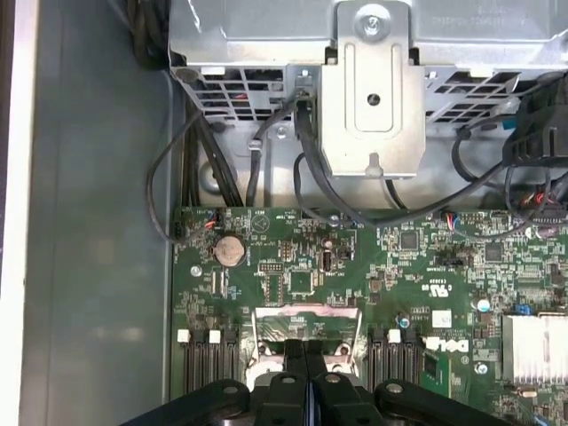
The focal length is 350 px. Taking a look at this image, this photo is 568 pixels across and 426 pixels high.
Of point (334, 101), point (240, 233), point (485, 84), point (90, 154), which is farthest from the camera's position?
point (240, 233)

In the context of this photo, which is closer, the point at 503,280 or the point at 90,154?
the point at 90,154

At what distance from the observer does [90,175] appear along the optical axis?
0.469ft

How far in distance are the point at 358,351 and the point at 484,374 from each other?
8.7 centimetres

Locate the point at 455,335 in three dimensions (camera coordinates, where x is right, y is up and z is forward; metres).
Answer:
(0.118, -0.080, 0.238)

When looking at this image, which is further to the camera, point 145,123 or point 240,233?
point 240,233

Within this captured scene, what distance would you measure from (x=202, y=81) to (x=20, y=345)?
0.473 feet

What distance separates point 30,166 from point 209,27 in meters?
0.109

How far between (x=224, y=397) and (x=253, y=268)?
5.52 inches

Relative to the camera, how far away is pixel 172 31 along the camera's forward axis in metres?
0.168

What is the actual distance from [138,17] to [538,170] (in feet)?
0.869

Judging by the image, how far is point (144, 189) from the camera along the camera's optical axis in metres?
0.201

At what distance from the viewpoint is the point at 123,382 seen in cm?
17.8

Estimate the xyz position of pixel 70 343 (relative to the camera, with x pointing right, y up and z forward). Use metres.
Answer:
(-0.079, -0.048, 0.131)

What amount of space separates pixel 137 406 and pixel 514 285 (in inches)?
9.87

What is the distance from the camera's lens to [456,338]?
23.8 cm

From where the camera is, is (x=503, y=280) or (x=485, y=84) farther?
(x=503, y=280)

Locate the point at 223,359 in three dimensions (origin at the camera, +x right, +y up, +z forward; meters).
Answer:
(-0.040, -0.096, 0.236)

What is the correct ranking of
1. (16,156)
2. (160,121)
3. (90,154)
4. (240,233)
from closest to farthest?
(16,156) → (90,154) → (160,121) → (240,233)

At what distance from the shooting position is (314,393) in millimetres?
113

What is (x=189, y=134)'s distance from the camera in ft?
0.851

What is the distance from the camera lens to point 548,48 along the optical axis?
0.166m

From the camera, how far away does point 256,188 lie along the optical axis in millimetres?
260
